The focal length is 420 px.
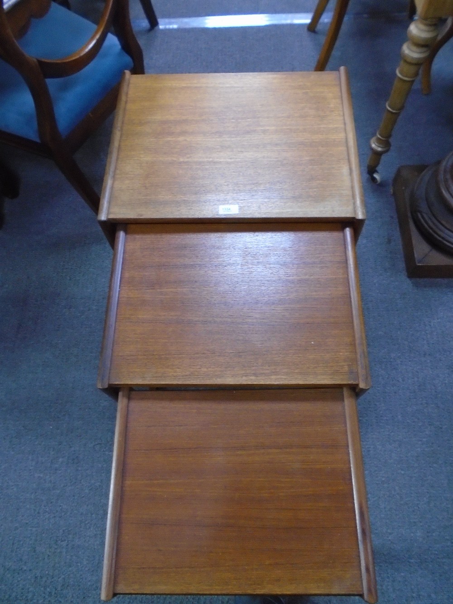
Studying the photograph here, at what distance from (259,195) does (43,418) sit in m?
0.89

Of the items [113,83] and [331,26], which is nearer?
[113,83]

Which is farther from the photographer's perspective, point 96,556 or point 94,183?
point 94,183

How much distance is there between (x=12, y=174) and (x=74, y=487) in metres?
1.08

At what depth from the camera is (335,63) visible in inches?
68.1

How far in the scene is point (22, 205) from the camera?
1.54 m

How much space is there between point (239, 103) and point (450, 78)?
108 cm

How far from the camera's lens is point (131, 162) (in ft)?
3.38

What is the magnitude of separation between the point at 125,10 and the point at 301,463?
1.23 meters

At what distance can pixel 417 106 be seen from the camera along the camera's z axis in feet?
5.30

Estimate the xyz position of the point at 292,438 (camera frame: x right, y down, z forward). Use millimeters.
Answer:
(132, 272, 844)

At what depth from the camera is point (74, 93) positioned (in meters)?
1.17

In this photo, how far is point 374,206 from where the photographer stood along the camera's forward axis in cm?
145

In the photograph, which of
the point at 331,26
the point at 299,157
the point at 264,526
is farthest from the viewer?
the point at 331,26

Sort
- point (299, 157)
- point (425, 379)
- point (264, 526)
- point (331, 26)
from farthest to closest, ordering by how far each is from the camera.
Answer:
point (331, 26)
point (425, 379)
point (299, 157)
point (264, 526)

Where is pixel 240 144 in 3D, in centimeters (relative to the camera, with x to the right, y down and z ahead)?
(4, -39, 104)

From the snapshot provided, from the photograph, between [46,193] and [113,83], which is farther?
[46,193]

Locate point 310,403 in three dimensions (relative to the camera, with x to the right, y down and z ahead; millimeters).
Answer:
(172, 207, 865)

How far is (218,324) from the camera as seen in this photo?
2.93ft

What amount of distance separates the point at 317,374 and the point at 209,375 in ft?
0.71

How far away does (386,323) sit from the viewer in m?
1.28

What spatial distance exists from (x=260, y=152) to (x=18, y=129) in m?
0.65

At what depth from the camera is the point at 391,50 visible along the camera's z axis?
174 centimetres
